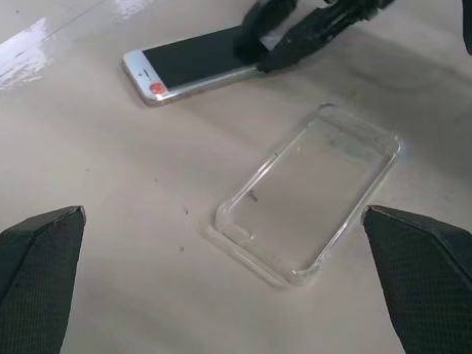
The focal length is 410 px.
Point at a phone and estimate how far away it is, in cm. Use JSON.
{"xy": [182, 69], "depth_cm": 26.6}
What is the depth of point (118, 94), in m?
0.256
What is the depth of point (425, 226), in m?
0.077
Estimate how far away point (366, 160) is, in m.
0.232
